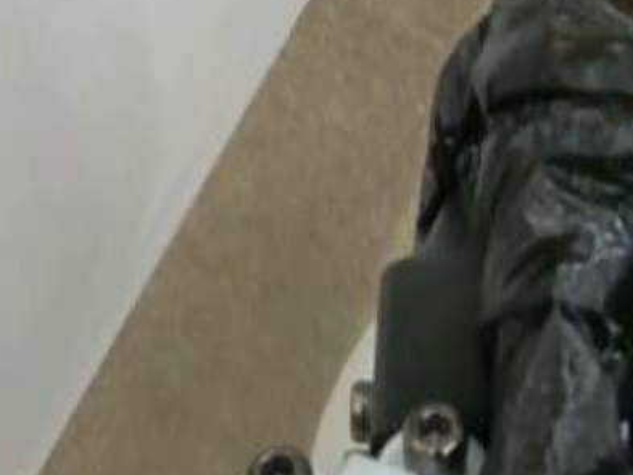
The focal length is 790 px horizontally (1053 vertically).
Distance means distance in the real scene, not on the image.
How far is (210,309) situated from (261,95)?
14.7 centimetres

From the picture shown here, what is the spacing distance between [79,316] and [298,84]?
258 mm

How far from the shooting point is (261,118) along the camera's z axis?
2.080 ft

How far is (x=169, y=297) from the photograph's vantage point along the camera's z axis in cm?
56.2

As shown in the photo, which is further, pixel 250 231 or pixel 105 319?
pixel 250 231

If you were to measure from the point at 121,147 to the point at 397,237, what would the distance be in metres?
0.265

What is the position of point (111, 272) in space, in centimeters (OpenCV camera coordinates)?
(-11.8, 1.5, 48.5)

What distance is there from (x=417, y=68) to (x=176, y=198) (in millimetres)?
258

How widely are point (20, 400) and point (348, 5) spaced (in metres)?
0.400

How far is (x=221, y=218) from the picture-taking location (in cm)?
59.4

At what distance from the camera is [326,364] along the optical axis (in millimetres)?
580

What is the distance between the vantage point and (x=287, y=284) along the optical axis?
1.932ft

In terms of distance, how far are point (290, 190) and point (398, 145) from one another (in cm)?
10.6

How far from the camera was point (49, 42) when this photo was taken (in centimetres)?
32.0

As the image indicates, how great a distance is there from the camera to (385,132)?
669 millimetres

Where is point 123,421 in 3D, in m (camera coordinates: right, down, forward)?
(-0.121, 0.088, 0.526)

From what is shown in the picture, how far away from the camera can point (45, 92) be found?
334mm

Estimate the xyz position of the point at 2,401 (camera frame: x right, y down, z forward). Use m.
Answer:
(-0.151, 0.060, 0.409)

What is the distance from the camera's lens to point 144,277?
1.800ft
